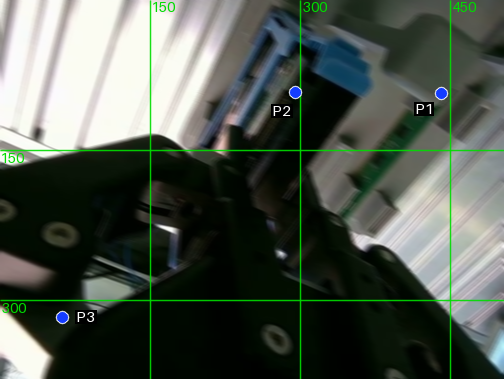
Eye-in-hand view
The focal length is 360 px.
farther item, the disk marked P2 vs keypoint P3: The disk marked P2.
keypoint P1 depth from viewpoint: 15.6 cm.
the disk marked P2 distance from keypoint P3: 9.4 cm.
